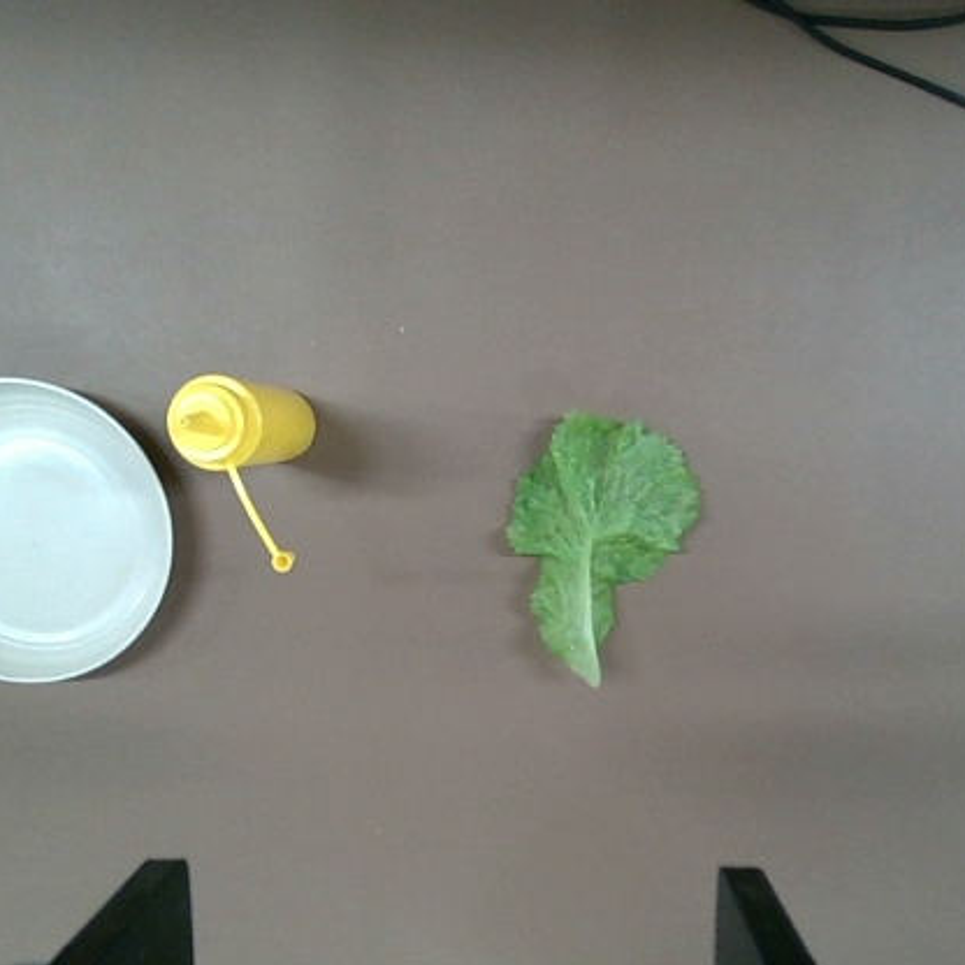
<question>In the wrist cam view, is the leaf at (604, 509) up or down from where the gripper points, and by how much? Answer in a sentence.</question>
<answer>Moving 44 mm up aligns it.</answer>
<question>What is the remaining forward travel for the fingers to reach the leaf at (604, 509)? Tell me briefly.</question>
<answer>The leaf at (604, 509): 422 mm.</answer>
<question>how much do we shift the wrist sideways to center the fingers on the leaf at (604, 509)
Tell me briefly.</question>
<answer>Roughly 69 mm right.</answer>
